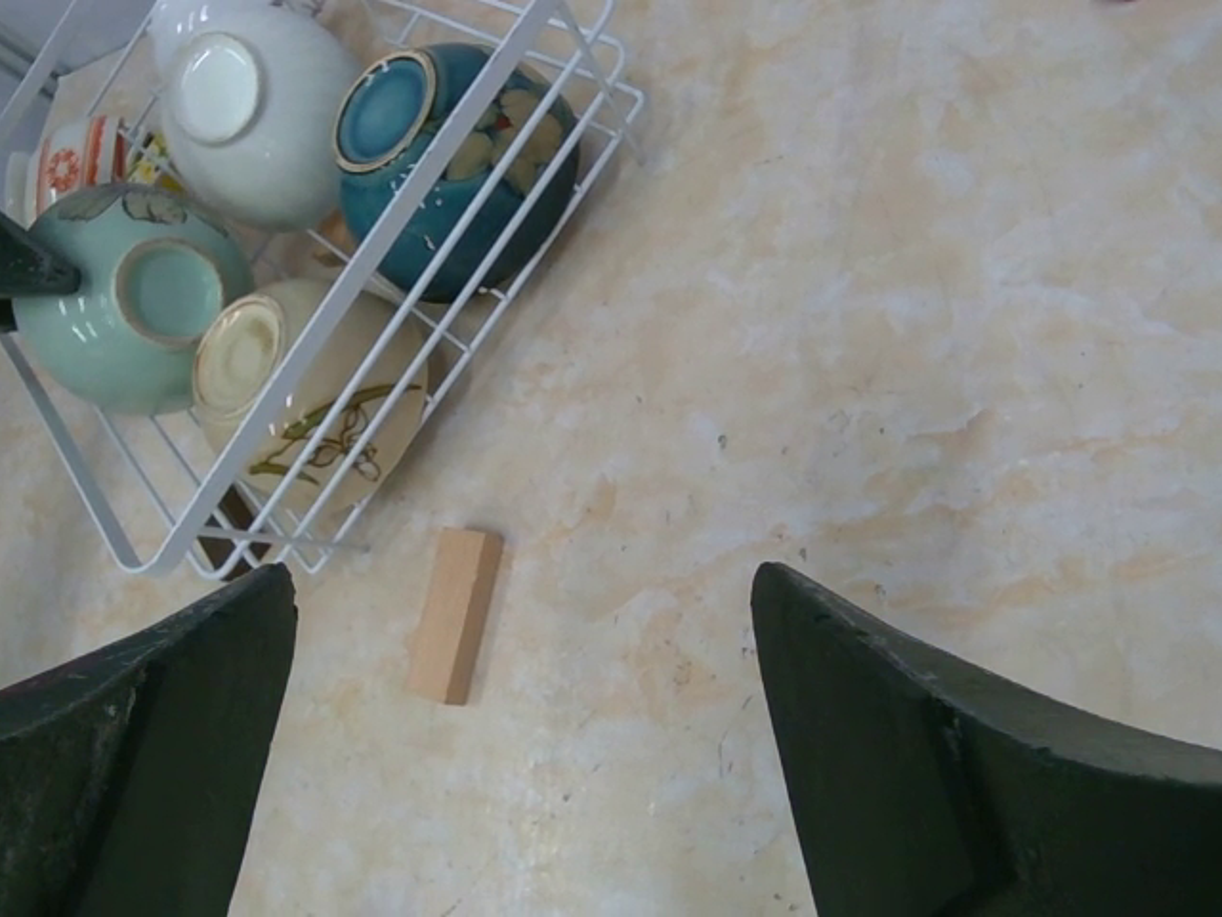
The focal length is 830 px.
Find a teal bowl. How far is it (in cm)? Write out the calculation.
Pixel: (107, 335)
Edge pixels: (70, 390), (175, 195)
Size in pixels = sqrt((175 - 70)^2 + (390 - 195)^2) = 221 px
Real size: about 10.9 cm
Depth = focal length * real size / size in pixels = 830 * 10.9 / 221 = 40.9 cm
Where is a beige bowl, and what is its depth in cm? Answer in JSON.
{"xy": [249, 339], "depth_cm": 36.8}
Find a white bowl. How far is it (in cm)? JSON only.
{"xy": [260, 75], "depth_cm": 40.5}
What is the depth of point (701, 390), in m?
0.344
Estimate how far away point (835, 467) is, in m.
0.306
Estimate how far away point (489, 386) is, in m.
0.405
